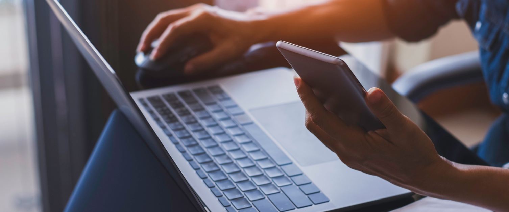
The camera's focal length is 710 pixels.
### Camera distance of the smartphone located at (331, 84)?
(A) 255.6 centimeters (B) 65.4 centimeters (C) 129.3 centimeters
B

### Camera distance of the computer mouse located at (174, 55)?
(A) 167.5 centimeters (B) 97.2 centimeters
B

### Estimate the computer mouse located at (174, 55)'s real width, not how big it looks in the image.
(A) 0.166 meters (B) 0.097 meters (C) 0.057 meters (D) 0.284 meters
C

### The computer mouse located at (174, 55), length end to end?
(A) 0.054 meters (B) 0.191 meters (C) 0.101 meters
C

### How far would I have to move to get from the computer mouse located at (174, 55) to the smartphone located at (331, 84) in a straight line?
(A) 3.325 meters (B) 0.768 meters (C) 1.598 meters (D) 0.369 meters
D

